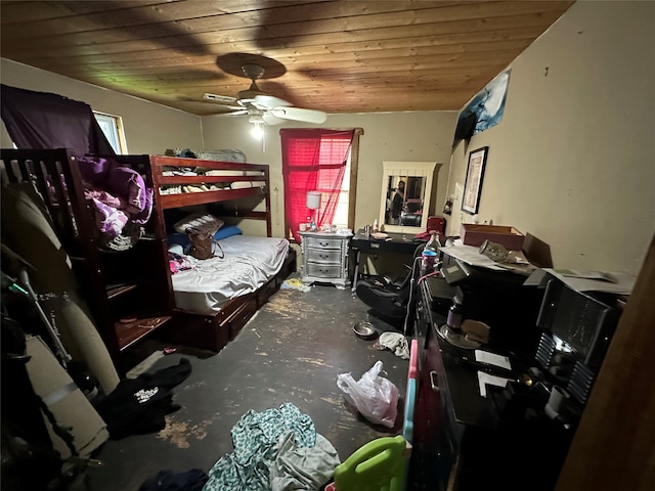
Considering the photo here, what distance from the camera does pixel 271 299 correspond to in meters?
3.24

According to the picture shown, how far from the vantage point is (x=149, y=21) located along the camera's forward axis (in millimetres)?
1363

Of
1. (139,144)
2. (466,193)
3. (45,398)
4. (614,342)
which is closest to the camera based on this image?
(614,342)

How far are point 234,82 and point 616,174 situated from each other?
8.74 feet

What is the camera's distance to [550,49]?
1328 mm

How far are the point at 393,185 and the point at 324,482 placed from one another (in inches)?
126

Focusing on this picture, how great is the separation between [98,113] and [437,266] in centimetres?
361

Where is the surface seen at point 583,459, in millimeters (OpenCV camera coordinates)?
(558, 467, 547)

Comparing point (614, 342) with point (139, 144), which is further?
point (139, 144)

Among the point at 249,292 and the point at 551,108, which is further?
the point at 249,292

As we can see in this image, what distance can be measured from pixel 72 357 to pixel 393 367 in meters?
2.20

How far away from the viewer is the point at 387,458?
3.39 feet

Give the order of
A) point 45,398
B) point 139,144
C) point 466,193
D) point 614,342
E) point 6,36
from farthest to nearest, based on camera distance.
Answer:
point 139,144
point 466,193
point 6,36
point 45,398
point 614,342

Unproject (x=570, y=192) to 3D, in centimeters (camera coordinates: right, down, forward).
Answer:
(107, -23, 110)

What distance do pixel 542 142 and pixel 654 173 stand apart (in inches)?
27.4

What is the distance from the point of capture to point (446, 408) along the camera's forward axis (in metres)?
0.81

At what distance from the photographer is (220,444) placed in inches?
58.0

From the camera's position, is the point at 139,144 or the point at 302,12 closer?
the point at 302,12

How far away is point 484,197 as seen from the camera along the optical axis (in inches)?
80.8

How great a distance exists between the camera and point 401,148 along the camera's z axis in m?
3.47

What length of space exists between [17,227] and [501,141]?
9.80 ft

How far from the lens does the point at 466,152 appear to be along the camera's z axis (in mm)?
2656

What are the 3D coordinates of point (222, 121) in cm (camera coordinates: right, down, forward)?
(-163, -193, 391)
